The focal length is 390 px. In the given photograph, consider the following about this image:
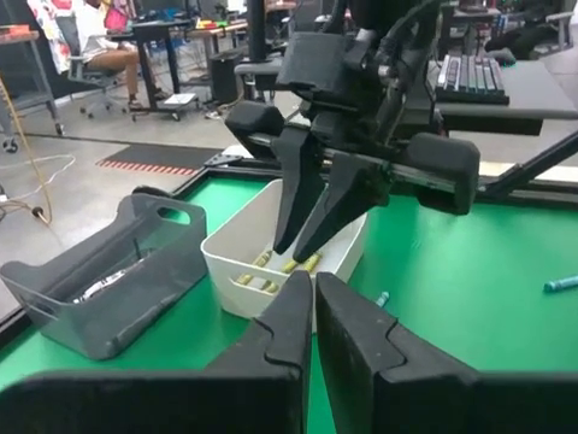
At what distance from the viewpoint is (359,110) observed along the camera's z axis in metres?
0.254

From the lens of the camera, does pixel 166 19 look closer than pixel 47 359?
No

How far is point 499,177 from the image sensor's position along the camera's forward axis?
60.4cm

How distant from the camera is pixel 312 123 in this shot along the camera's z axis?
0.908 ft

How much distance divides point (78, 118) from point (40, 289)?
4.752 meters

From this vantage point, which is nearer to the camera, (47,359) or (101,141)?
(47,359)

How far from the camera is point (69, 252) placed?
45.6 centimetres

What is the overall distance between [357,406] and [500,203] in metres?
0.617

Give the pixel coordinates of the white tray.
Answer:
(249, 261)

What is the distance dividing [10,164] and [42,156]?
0.870 ft

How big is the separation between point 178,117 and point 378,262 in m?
4.114

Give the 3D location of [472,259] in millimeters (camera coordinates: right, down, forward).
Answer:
(226, 53, 485)

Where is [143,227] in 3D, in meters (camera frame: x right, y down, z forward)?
(-0.200, 0.014, 0.532)

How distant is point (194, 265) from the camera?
461 millimetres

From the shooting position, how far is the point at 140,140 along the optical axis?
3.671 m

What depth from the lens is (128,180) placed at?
9.495ft

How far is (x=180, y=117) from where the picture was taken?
4.222 meters

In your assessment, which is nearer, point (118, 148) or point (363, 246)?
point (363, 246)
